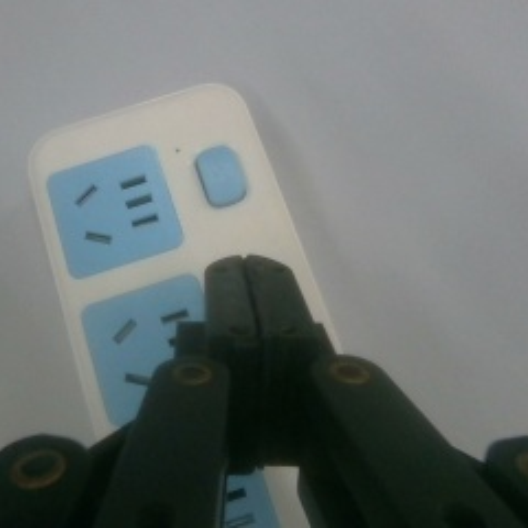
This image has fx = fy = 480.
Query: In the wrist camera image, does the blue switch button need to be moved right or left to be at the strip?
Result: Left
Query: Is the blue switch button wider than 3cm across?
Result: No
